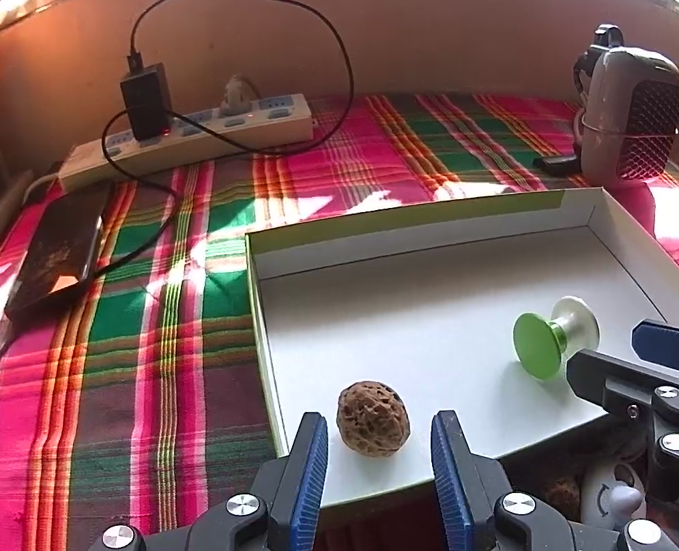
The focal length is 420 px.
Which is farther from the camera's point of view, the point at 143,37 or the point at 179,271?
the point at 143,37

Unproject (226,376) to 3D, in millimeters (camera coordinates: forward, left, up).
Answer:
(195, 55, -48)

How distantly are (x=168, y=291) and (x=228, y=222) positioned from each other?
0.071 meters

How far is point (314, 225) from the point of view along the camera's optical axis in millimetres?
223

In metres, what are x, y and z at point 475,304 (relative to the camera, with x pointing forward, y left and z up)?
(0.221, -0.074, -0.015)

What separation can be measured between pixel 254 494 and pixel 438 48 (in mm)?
511

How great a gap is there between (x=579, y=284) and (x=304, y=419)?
0.202 m

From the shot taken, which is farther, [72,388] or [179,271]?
[179,271]

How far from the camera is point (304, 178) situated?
1.077 ft

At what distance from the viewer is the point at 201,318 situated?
222 mm

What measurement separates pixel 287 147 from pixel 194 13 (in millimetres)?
209

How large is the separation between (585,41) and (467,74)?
7.45 inches

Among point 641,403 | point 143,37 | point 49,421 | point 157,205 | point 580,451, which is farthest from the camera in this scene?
point 143,37

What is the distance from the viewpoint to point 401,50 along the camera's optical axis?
448 millimetres

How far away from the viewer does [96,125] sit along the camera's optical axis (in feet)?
1.410

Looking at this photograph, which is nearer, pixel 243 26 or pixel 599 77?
pixel 599 77

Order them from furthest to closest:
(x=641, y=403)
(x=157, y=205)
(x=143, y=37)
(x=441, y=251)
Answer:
(x=143, y=37), (x=157, y=205), (x=441, y=251), (x=641, y=403)

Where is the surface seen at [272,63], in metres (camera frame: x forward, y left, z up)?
(0.436, 0.080, 0.244)

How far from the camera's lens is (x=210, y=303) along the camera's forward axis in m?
0.230

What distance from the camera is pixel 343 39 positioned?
0.431 metres

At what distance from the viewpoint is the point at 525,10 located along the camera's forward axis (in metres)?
0.415

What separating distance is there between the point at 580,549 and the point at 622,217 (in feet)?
0.806

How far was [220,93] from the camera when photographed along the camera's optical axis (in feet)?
1.456
